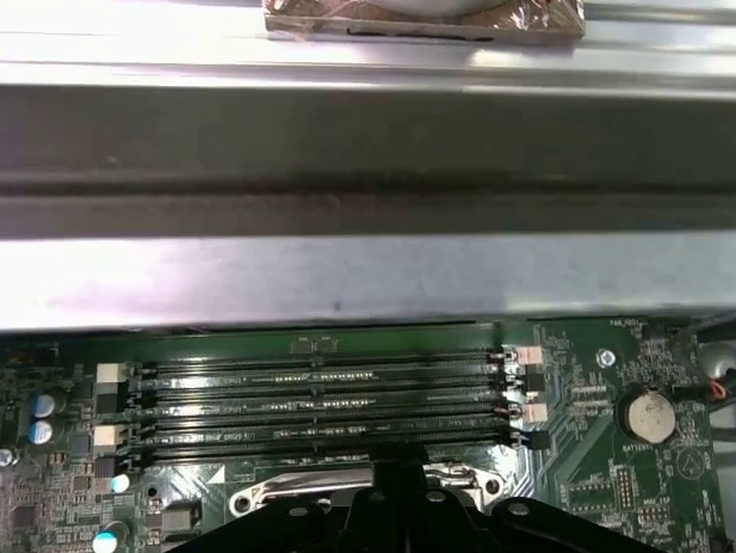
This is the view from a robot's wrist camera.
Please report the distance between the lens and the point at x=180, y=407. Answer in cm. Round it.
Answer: 17 centimeters
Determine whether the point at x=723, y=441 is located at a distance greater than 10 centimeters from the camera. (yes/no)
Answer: yes
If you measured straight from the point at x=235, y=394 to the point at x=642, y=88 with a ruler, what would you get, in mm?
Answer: 245 millimeters
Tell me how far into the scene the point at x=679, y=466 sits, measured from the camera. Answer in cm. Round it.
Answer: 19 centimeters
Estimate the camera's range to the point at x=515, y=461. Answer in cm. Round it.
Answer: 18 centimeters
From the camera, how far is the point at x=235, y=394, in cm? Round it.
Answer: 18 centimeters
